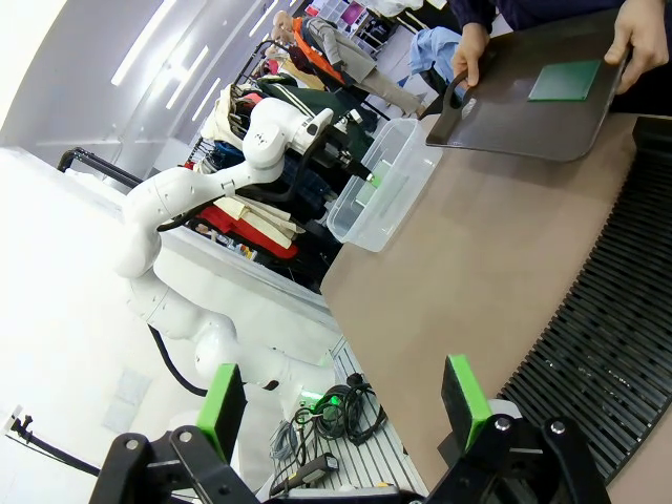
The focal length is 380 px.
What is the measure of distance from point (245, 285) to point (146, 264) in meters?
1.216

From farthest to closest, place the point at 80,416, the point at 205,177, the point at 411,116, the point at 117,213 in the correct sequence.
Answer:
1. the point at 411,116
2. the point at 80,416
3. the point at 117,213
4. the point at 205,177

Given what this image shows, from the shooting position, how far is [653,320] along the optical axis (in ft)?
0.880

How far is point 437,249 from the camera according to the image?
69.6cm

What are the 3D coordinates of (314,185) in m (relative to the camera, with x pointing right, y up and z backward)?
(-0.120, 0.399, -2.003)

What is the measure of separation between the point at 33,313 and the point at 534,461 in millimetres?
2520

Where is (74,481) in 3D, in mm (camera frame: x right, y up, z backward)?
(-1860, -1570, -1868)

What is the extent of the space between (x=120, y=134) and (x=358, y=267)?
152.67 inches

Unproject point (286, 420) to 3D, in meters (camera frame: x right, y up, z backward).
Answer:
(-0.148, -0.470, -1.033)

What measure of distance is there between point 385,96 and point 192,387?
300.0 cm

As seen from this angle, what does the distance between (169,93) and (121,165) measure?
120.9 cm

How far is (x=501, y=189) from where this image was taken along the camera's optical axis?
604mm

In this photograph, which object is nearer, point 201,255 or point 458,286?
point 458,286

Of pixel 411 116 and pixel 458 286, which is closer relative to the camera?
pixel 458 286

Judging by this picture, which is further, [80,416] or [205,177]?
[80,416]

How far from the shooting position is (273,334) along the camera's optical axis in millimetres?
2118

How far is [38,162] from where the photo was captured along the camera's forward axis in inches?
66.29

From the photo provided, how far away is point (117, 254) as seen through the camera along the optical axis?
2.627 ft

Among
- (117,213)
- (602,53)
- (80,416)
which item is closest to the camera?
(602,53)

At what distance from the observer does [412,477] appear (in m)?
0.622

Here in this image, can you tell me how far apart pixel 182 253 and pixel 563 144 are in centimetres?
186.8

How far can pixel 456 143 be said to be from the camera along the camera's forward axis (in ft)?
2.191

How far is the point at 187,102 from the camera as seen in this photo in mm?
5753
